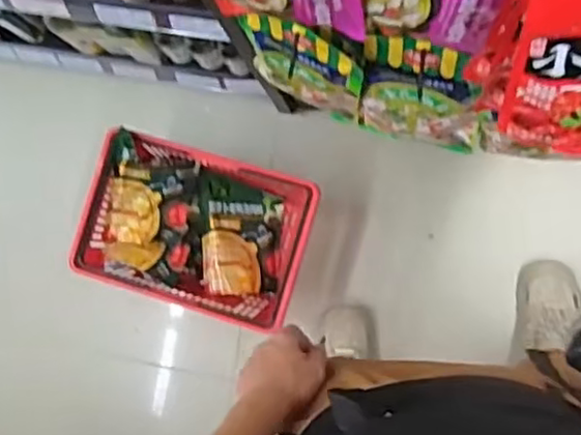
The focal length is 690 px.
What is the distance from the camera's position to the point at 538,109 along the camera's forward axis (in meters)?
0.658

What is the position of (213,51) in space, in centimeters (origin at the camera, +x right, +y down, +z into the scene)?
(-14.1, -30.6, 127.2)

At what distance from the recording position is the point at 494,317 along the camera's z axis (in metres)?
1.419

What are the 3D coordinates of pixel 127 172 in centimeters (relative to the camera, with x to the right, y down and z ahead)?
(-30.7, -8.5, 130.4)

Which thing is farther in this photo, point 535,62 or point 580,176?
point 580,176

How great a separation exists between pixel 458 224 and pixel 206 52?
0.611m

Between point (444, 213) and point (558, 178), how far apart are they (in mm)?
231

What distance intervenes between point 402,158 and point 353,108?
425 mm

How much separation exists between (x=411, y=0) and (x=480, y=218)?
0.833 meters

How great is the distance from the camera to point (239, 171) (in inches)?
50.71

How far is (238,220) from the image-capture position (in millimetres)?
1400

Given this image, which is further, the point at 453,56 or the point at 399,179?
the point at 399,179

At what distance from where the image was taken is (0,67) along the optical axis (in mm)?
1592

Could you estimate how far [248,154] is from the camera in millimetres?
1480

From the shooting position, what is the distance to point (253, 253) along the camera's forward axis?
1.396 meters

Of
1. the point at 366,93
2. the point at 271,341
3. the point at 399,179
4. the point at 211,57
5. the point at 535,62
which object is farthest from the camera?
the point at 399,179

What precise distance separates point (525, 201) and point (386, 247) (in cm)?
29.2

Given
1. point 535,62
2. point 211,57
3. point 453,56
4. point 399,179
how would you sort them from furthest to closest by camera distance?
point 399,179
point 211,57
point 453,56
point 535,62

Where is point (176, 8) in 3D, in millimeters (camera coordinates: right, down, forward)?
(-167, -305, 1009)

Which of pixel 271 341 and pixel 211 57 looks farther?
pixel 211 57

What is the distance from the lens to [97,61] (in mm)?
1363

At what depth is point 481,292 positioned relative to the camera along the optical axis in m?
1.423

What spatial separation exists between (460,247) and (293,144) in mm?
406
